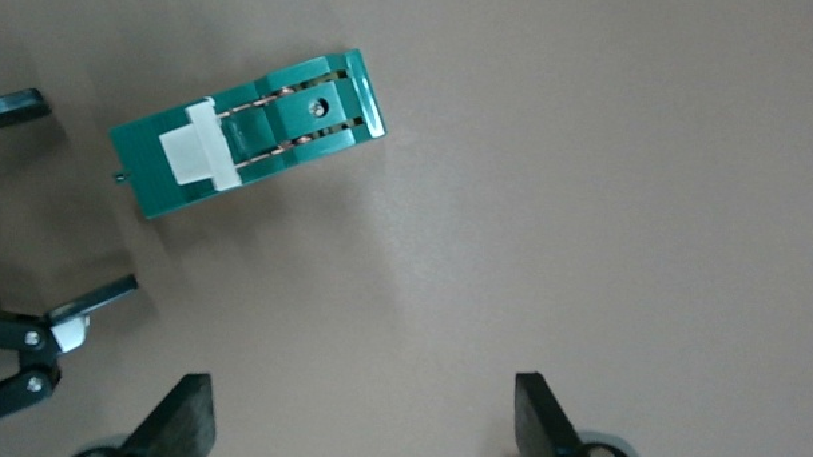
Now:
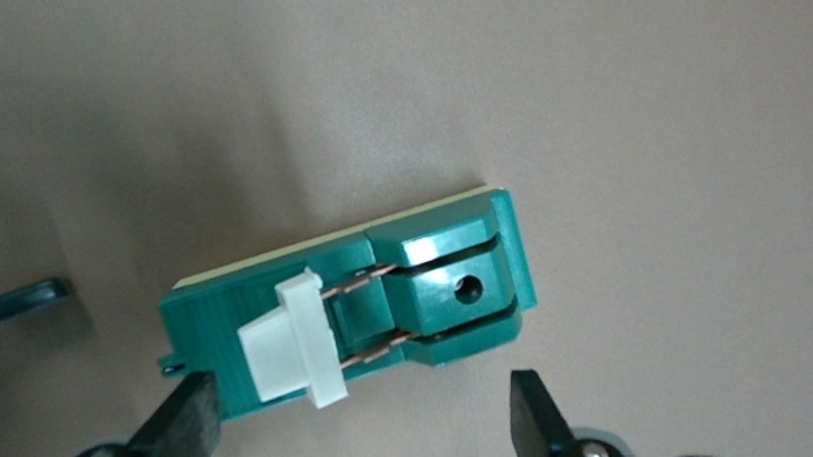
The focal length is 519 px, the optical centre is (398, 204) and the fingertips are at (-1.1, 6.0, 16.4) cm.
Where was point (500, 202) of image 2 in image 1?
[353, 56]
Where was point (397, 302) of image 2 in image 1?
[273, 122]
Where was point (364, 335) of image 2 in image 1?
[254, 149]
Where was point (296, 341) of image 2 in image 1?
[200, 143]
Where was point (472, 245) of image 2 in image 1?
[319, 75]
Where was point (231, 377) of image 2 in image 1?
[162, 180]
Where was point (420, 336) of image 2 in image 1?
[288, 141]
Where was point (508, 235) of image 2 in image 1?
[360, 82]
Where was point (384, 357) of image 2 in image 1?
[267, 161]
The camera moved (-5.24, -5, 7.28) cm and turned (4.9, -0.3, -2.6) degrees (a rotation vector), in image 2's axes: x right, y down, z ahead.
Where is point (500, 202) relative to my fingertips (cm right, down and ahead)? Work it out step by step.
Match in image 1: (353, 56)
Lens distortion: small
With the camera's turn undone = (353, 56) rotated by (-4.9, 0.3, 2.6) degrees = (362, 101)
Shift in x = 362 - 500 = -138 px
Pixels from centre = 362 - 398 = -36 px
Depth = (focal length · move right - pixels from centre · move ahead) / shift = (519 · (-5.24) - (-36) · 7.28) / (-138) = (-2719.56 - (-262.08)) / (-138) = -2457.48 / (-138) = 17.8 cm
Right of the camera = (x - centre x) · depth / focal length = (500 - 398) · 17.8 / 519 = 3.5 cm
Down from the camera = (y - centre y) · depth / focal length = (202 - 204) · 17.8 / 519 = -0.1 cm
From the fingertips = (right, down, depth) - fingertips = (3.5, -0.1, 17.8) - (-1.1, 6.0, 16.4) = (4.6, -6.1, 1.4) cm
Would the fingertips close on that exact spot? no
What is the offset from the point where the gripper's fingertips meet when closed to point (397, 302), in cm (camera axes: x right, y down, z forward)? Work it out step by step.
Match in image 1: (273, 122)
Lens distortion: small
With the camera's turn undone = (273, 122) rotated by (-4.9, 0.3, 2.6) degrees = (280, 162)
Shift in y = 162 - 302 = -140 px
Pixels from centre = 162 - 204 = -42 px
Depth = (focal length · move down - pixels from centre · move ahead) / shift = (519 · (-5) - (-42) · 7.28) / (-140) = (-2595 - (-305.76)) / (-140) = -2289.24 / (-140) = 16.4 cm
Right of the camera = (x - centre x) · depth / focal length = (397 - 398) · 16.4 / 519 = 0.0 cm
Down from the camera = (y - centre y) · depth / focal length = (302 - 204) · 16.4 / 519 = 3.1 cm
From the fingertips = (right, down, depth) - fingertips = (0.0, 3.1, 16.4) - (-1.1, 6.0, 16.4) = (1.1, -2.9, 0.0) cm
Would the fingertips close on that exact spot? no
